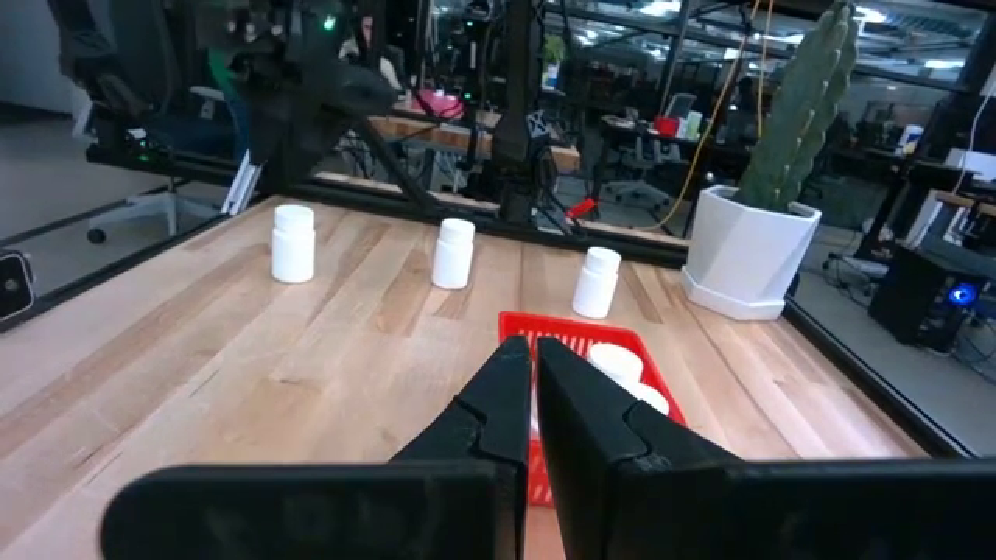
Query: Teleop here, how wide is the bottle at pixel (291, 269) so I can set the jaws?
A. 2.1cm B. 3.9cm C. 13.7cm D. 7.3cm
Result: B. 3.9cm
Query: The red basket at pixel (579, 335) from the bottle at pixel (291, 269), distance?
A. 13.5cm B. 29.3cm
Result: B. 29.3cm
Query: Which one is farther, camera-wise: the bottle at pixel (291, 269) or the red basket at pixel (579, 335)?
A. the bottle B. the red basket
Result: A. the bottle
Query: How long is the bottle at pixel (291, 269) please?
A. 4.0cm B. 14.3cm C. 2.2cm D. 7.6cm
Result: D. 7.6cm
